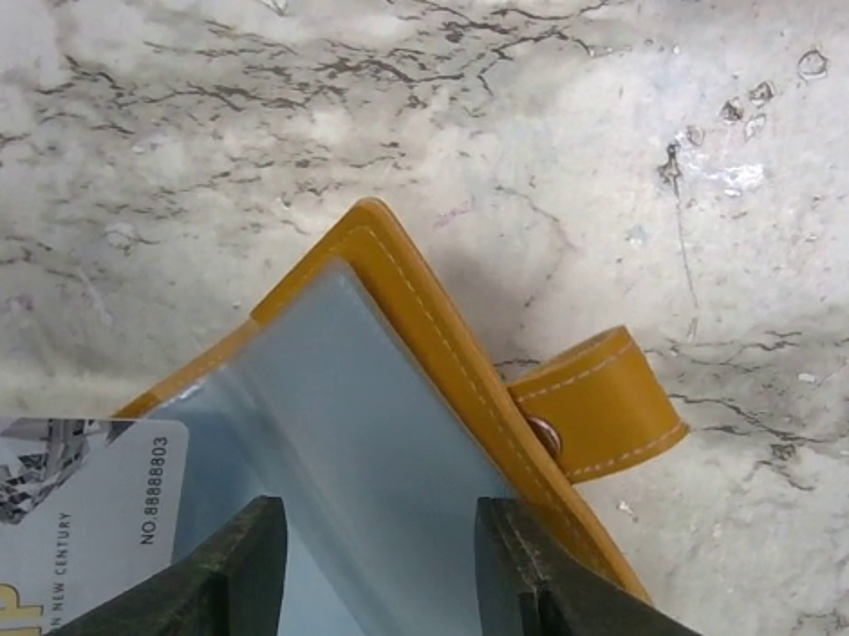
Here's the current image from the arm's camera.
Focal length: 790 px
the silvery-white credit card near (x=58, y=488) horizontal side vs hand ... Left.
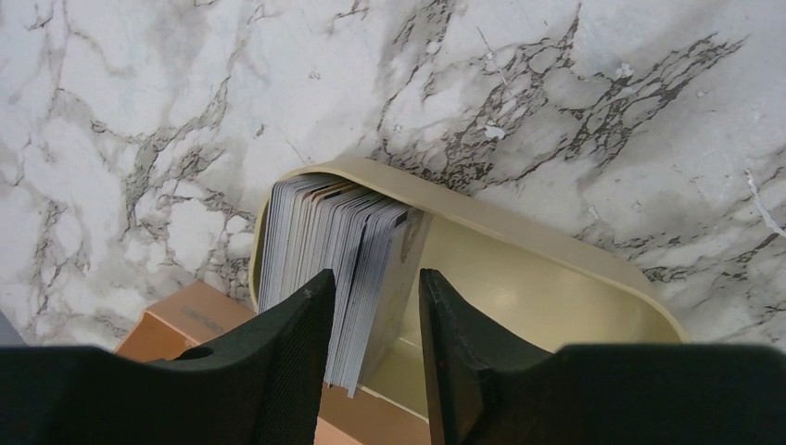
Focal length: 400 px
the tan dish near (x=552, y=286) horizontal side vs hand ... Right.
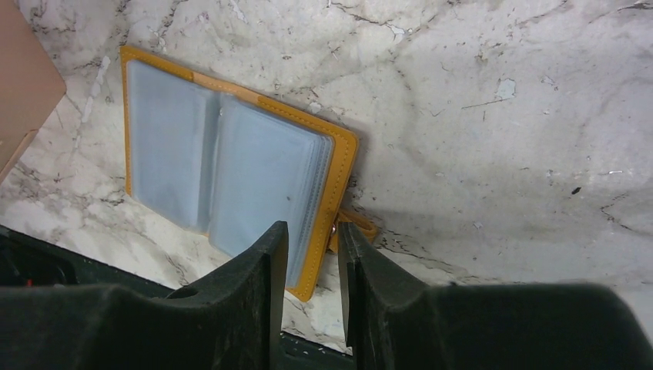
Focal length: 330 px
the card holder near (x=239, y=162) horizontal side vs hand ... Left.
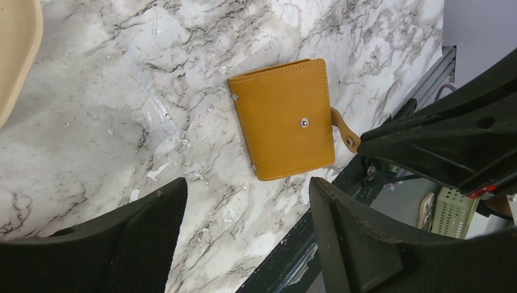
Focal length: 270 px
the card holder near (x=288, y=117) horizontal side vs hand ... Right.
